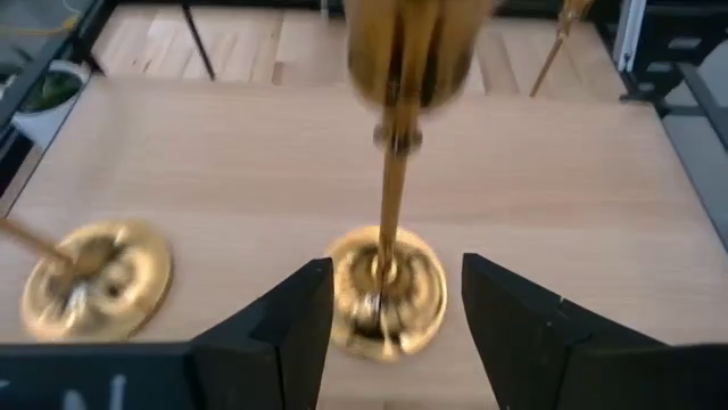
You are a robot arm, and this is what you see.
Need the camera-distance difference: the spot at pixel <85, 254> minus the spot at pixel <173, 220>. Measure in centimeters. approx. -3 cm
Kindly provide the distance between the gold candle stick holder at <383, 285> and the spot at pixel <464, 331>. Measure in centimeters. approx. 5 cm
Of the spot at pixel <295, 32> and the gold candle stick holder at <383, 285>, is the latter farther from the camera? no
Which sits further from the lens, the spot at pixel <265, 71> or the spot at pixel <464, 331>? the spot at pixel <265, 71>
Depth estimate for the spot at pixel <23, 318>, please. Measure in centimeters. approx. 17 cm
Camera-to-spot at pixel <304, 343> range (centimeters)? approx. 7 cm
